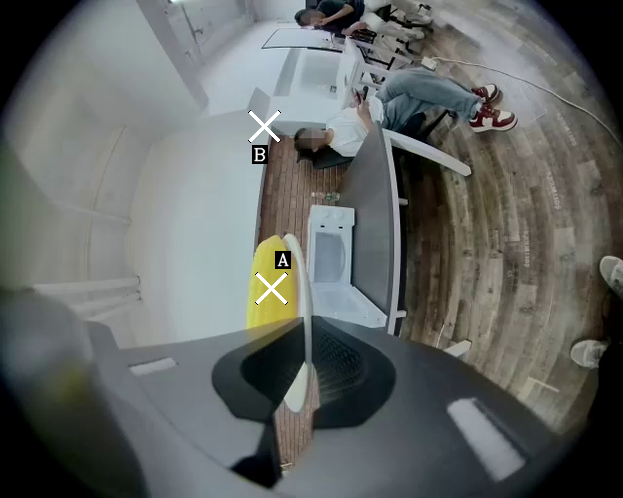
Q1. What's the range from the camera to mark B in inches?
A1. 45.3

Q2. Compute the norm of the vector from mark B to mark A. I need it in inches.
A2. 64.9

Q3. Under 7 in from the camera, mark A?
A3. yes

